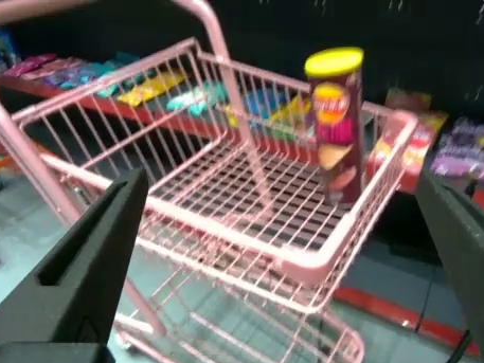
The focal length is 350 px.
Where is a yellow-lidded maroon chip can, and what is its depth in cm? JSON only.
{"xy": [335, 64], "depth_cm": 40.2}
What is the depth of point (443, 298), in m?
0.926
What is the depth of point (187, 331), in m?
1.014
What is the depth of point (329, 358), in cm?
88.6
